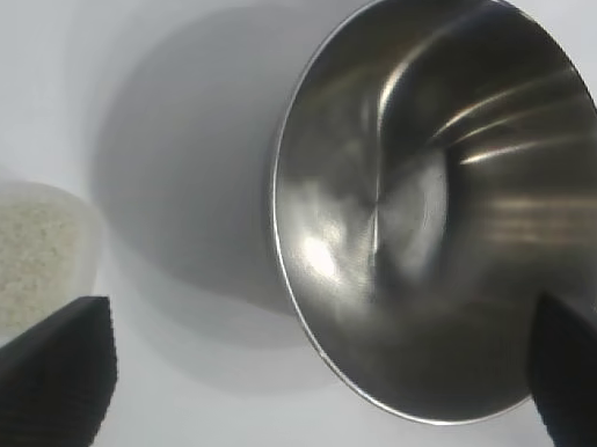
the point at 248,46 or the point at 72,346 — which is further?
the point at 248,46

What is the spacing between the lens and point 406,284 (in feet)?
1.131

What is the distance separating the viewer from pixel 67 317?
10.9cm

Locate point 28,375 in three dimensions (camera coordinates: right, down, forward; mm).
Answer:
(-41, 23, 94)

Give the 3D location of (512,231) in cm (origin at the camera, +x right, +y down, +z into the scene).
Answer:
(12.1, 0.4, 33.4)

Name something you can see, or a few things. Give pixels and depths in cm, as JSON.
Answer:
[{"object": "bowl", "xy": [437, 199], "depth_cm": 34.9}, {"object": "rice-filled scoop", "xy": [14, 250], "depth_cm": 29.2}]

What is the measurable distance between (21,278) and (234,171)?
12.0cm

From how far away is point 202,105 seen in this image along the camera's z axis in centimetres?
33.7

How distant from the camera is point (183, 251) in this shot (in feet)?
1.093

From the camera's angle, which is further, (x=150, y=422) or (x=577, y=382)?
(x=150, y=422)

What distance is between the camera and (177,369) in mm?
332

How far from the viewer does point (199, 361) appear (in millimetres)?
337

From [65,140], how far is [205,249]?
0.092 m

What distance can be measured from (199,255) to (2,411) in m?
0.249

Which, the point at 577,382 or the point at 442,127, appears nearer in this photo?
the point at 577,382

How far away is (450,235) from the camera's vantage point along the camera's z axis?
34.8 cm

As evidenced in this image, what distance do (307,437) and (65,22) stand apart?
0.266 m

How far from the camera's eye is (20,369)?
9.3cm
